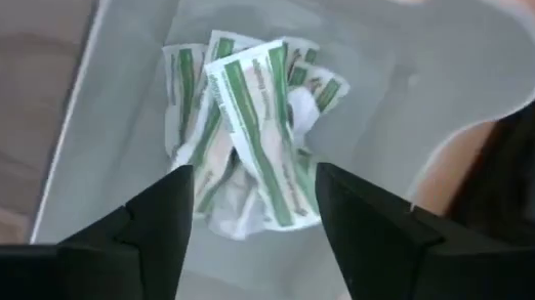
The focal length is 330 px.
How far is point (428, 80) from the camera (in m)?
0.18
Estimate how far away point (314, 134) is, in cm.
19.0
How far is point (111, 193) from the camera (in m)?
0.20
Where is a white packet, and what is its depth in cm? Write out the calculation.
Pixel: (184, 55)
Edge pixels: (184, 44), (184, 140)
Apparent span = 140 − 44 = 96 px
Real span ≈ 5.1 cm
Distance from the camera = focal length × real span / apparent span = 330 × 5.1 / 96 = 17.5 cm
